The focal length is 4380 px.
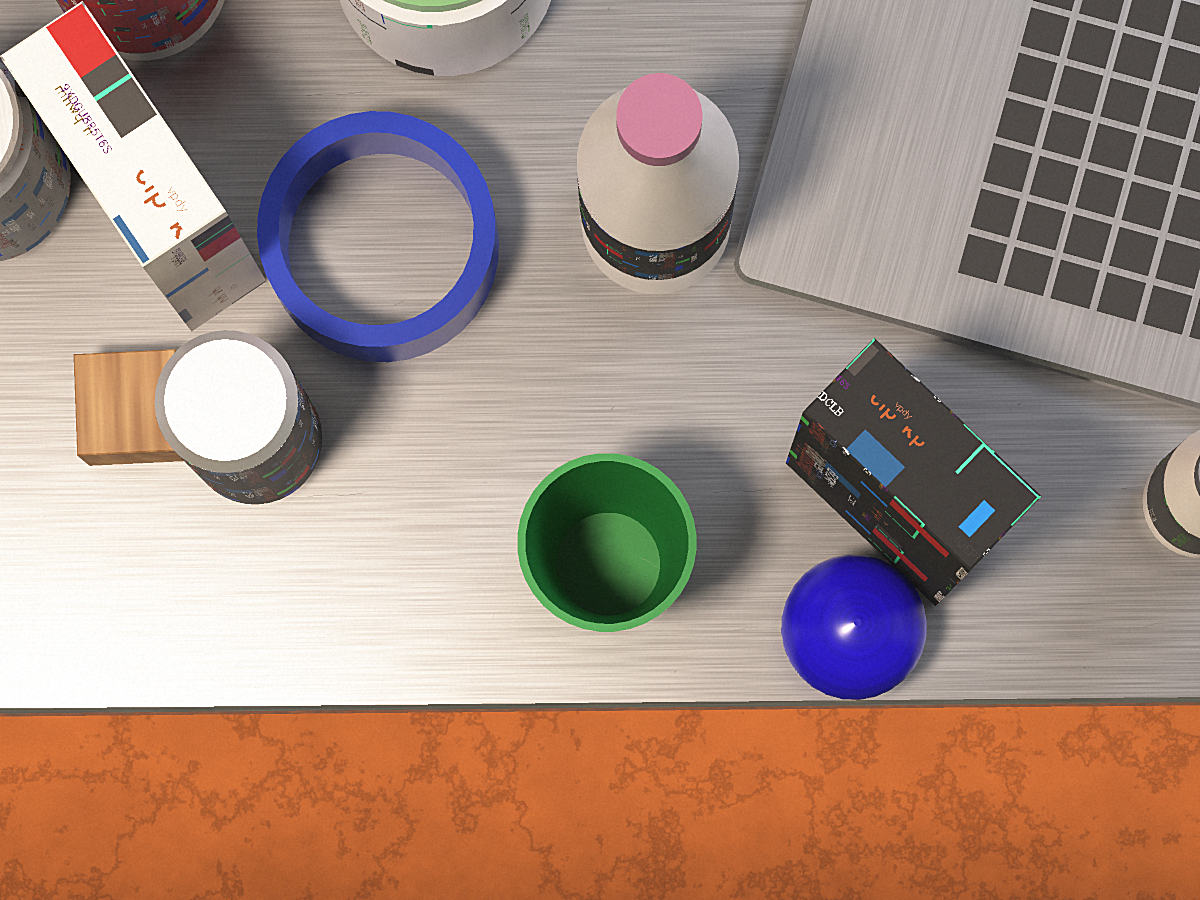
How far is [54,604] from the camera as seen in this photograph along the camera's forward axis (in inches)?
68.43

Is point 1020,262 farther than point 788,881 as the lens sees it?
No

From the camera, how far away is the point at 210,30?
1.762 metres

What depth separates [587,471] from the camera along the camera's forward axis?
5.417 ft

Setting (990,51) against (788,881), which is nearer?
(990,51)

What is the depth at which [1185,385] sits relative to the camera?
5.682ft

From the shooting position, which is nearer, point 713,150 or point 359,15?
point 713,150

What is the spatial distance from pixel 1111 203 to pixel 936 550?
8.65 inches

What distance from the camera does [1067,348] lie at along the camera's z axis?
1.734 meters

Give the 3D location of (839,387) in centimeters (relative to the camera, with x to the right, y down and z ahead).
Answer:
(8.6, -2.2, 156.3)

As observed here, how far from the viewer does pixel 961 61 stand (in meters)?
1.746

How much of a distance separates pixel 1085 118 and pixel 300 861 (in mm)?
980

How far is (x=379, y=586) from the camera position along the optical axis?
173.8 centimetres

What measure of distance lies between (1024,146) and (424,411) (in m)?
0.261

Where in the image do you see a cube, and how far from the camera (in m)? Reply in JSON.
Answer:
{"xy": [119, 408], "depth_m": 1.706}

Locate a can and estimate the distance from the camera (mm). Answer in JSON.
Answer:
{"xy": [238, 417], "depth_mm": 1611}

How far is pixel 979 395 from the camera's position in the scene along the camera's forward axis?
5.723 ft

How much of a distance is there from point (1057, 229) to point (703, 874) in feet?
2.967

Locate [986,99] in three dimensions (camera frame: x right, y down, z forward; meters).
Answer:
(0.154, -0.140, 1.745)
